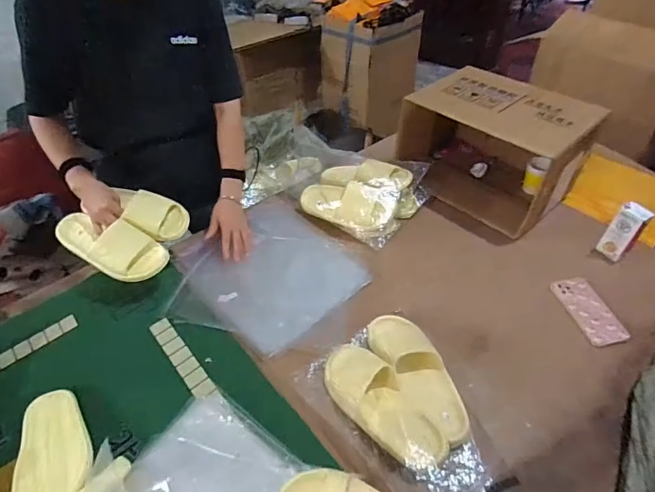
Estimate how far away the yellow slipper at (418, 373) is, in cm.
76.9
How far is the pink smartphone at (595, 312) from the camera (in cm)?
87.0
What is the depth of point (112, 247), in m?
0.87
